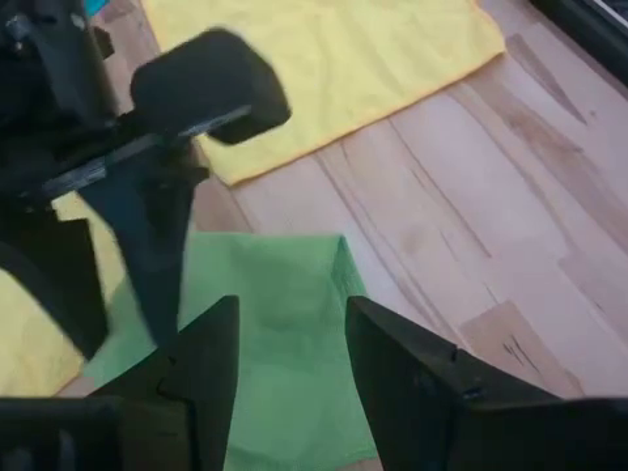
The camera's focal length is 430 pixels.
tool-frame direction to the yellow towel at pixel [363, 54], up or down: Up.
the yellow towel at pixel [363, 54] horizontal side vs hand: Right.
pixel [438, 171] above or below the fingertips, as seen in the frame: Above.
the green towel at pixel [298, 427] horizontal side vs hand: Right.
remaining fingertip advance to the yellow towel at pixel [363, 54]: 33.8 centimetres.
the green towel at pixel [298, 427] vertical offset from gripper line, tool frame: Down by 17.6 centimetres.
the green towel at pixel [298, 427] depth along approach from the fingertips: 14.0 centimetres.
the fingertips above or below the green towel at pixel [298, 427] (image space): Above.
